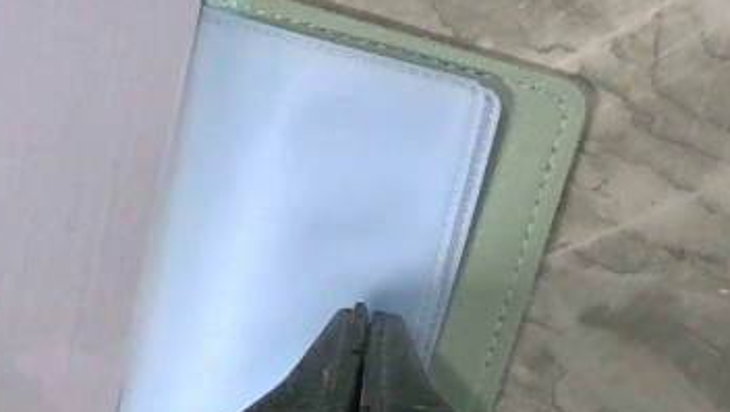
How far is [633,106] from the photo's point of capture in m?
0.141

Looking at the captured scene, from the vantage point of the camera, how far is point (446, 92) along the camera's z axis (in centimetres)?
14.7

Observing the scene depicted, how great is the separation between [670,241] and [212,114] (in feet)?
0.263

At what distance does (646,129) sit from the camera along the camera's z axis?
14.1 centimetres

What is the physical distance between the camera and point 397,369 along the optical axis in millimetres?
114

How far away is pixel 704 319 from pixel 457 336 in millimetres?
41

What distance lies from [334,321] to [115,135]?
0.170 ft

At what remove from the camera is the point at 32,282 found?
6.35 inches

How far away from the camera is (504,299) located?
0.500 feet

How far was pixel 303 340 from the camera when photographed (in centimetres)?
16.2

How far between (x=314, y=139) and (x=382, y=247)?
0.071 ft

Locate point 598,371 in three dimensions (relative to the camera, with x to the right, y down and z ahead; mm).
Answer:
(39, 28, 150)

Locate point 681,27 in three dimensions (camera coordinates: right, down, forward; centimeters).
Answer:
(4.9, -2.7, 13.7)

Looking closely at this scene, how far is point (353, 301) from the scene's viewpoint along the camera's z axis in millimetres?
157

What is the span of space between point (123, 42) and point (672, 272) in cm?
9.9

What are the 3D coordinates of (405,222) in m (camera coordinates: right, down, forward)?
(0.007, 0.003, 0.152)

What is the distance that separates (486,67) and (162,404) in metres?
0.088

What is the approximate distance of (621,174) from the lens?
0.143 meters
